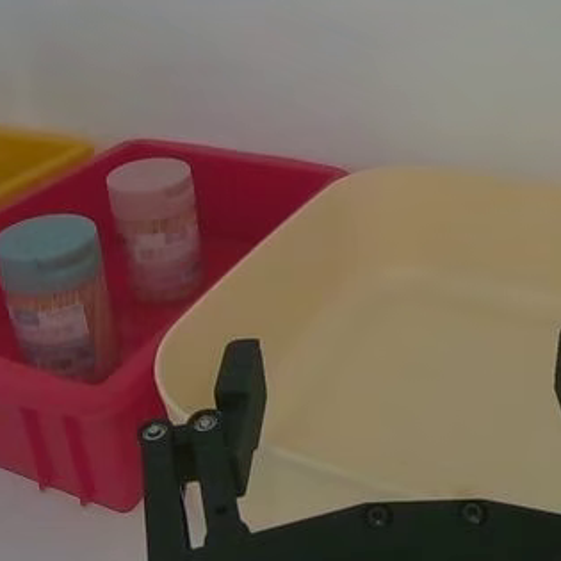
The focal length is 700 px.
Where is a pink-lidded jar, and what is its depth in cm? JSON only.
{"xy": [152, 191], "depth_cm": 40.5}
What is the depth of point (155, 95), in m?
0.513
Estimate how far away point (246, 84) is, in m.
0.489
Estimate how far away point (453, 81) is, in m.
0.440
